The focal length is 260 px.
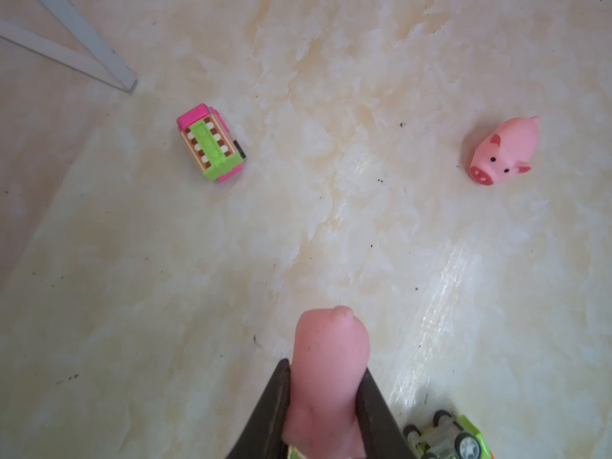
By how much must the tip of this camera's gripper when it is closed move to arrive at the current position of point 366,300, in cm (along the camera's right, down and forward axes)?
(3.7, -0.3, 8.1)

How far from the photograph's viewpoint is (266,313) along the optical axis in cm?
17.7

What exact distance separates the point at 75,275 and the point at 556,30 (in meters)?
0.407

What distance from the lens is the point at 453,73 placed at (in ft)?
0.640

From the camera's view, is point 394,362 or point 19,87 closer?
point 394,362

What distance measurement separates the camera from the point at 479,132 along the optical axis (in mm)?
189

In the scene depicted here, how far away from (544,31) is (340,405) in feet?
0.987

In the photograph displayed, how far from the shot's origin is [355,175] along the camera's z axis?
187 mm

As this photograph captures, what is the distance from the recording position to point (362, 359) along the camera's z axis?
8.5 centimetres

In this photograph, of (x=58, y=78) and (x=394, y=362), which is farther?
(x=58, y=78)

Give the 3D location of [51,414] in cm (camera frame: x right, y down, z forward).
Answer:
(-15.9, 10.8, 17.4)

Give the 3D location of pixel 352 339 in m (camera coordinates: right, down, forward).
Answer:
(0.016, 0.035, 0.087)

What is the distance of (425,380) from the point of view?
168 millimetres

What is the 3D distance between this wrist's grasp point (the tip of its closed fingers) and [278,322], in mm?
85

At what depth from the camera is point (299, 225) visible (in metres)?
0.184

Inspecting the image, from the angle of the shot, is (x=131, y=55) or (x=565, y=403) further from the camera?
(x=131, y=55)

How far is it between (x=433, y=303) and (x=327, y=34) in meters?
0.207

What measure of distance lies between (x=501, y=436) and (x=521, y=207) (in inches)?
5.77

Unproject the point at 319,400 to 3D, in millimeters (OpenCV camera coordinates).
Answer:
(4, 49, 80)

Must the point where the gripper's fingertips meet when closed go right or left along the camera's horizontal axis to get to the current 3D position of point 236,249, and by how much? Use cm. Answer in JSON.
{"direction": "left", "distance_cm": 5.3}

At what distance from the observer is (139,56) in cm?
20.3

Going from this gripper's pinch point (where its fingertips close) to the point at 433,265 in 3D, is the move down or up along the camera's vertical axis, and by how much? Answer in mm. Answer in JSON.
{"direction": "up", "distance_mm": 25}

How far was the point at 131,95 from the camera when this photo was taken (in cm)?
19.9

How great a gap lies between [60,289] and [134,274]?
4.8 cm

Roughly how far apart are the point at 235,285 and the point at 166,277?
4.7cm
